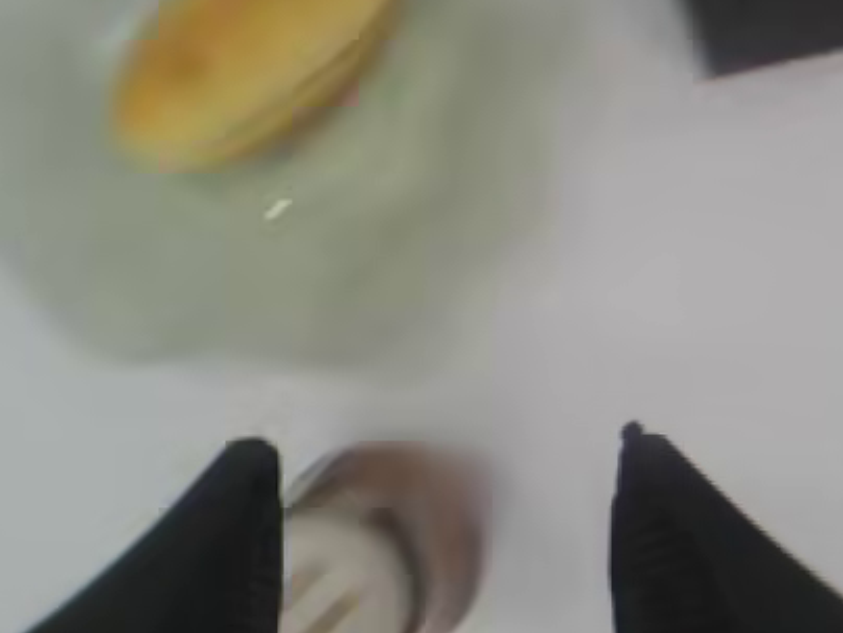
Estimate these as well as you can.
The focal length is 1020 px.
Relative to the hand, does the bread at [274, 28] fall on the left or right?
left
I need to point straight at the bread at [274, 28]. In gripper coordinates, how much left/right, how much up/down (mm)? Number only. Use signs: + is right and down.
(-47, -24)
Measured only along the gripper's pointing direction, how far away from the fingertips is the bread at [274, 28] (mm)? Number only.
196
